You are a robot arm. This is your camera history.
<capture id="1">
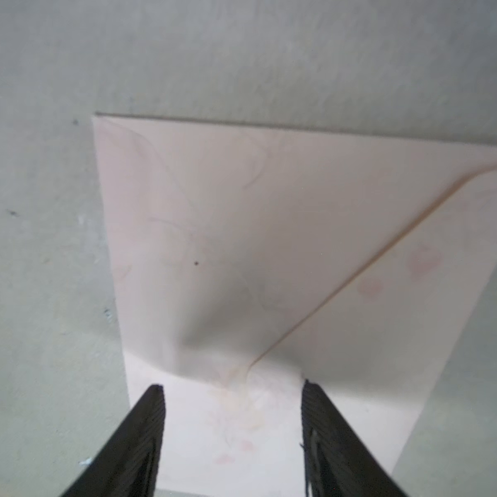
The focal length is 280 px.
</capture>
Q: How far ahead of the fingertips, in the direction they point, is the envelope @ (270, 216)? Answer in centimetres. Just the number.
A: 1.4
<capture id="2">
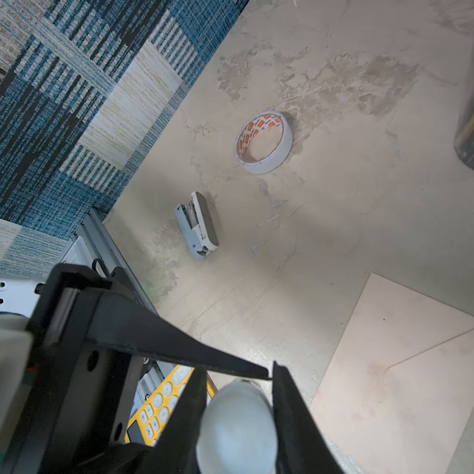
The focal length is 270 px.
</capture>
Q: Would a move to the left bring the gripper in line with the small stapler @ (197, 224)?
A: yes
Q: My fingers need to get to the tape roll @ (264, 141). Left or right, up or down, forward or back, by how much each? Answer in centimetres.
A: right 4.4, up 1.7 and forward 38.6
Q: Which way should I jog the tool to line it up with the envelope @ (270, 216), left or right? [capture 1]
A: right
